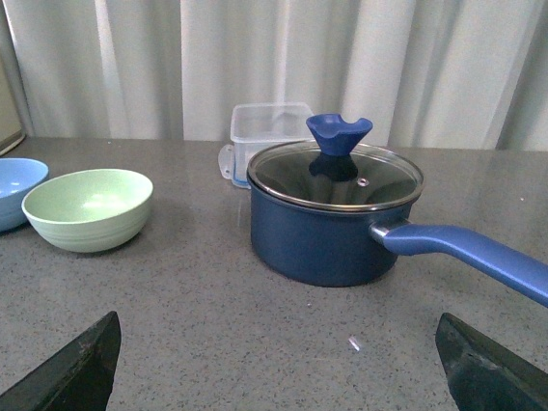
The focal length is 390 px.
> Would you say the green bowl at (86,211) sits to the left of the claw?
yes
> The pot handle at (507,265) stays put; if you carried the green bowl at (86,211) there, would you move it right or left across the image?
right
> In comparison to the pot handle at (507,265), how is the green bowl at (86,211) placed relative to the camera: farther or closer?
farther
